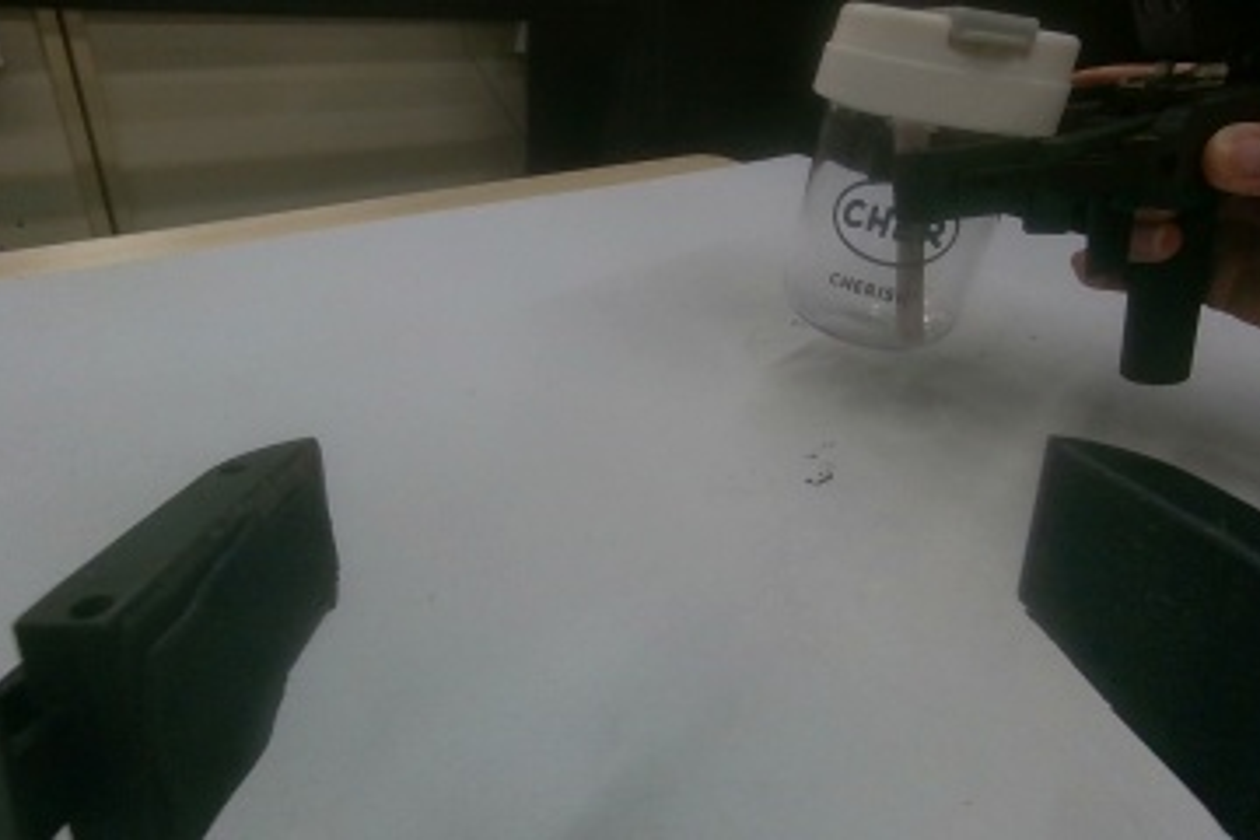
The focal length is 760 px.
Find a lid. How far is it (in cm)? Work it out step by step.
Pixel: (960, 68)
Opposite edges: (826, 45), (1067, 86)
Size in the image = √((1067 - 826)² + (86 - 45)²) = 244 px
Physical size ≈ 7.6 cm
Distance = focal length × physical size / size in the image = 760 × 7.6 / 244 = 23.7 cm
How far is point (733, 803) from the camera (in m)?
0.16
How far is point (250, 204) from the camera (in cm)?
152.1
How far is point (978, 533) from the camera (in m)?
0.24
